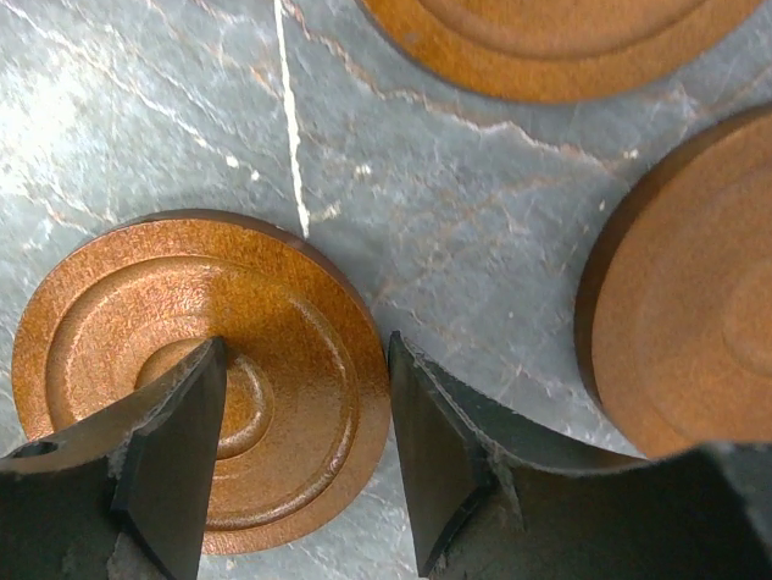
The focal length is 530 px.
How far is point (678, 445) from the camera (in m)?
0.152
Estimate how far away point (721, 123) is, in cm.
13.0
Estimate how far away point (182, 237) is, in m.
0.138
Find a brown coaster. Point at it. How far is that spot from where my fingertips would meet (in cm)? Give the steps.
Where the fingertips would meet: pixel (306, 348), depth ≈ 15.0 cm
Brown coaster: pixel (194, 275), depth ≈ 14.2 cm
Forward = object depth - fingertip depth = 14.2 - 15.0 = -0.8 cm
Right of the fingertips ≈ -3.0 cm
Down from the fingertips ≈ -2.0 cm
Distance = √(forward² + right² + down²) = √((-0.8)² + (-3.0)² + (-2.0)²) = 3.7 cm
